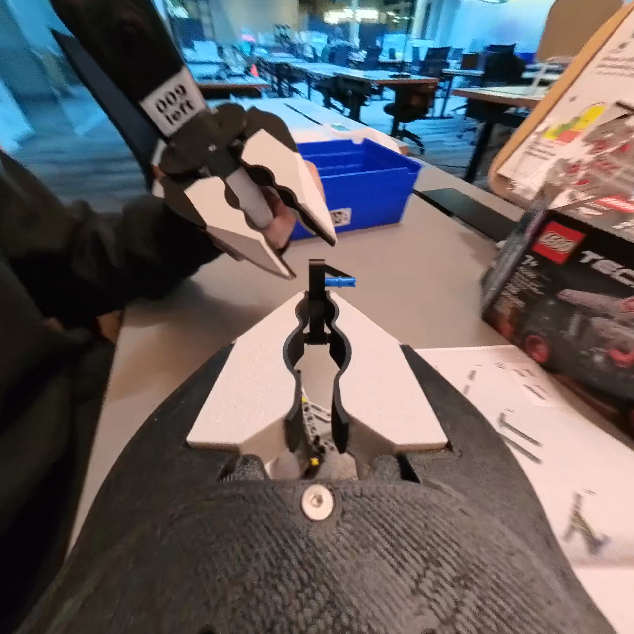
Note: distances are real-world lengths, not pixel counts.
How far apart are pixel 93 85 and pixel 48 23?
16.954 feet

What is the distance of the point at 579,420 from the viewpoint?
9.20 inches

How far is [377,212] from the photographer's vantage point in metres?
0.485

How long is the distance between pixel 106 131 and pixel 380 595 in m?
5.857

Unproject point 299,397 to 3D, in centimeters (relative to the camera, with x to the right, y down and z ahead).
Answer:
(-0.5, 2.3, 7.5)

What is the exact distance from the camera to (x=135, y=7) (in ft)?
0.447

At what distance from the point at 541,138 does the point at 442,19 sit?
22.916ft

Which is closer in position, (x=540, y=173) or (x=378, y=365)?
(x=378, y=365)

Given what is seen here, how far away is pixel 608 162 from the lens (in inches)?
11.88

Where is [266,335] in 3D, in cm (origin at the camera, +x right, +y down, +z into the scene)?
(-1.8, 0.7, 9.8)

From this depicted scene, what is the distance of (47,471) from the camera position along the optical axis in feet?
0.632

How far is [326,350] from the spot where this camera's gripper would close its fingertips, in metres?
0.155

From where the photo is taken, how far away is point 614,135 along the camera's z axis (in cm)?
30.2

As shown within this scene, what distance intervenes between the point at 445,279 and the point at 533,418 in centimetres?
21.8

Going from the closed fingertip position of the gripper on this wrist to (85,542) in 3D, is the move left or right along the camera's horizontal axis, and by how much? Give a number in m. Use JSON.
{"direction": "left", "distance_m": 0.041}

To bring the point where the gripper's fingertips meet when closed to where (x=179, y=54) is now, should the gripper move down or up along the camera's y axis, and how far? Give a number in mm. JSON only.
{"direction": "up", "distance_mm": 149}

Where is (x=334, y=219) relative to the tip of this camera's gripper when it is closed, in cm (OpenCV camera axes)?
(3.1, -15.5, 31.0)

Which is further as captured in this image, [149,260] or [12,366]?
[149,260]

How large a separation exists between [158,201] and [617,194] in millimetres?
504

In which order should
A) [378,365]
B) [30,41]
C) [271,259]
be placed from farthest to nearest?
1. [30,41]
2. [271,259]
3. [378,365]

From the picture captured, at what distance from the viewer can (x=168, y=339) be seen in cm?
30.6

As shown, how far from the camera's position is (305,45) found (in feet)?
15.632

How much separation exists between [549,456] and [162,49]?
0.370 m

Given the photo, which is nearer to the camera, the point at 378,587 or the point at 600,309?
the point at 378,587

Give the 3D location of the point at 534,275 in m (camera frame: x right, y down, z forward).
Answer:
(0.217, -0.042, 0.264)

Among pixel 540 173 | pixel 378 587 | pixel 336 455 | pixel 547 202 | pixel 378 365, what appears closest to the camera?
pixel 378 587

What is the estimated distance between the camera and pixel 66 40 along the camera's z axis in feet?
2.682
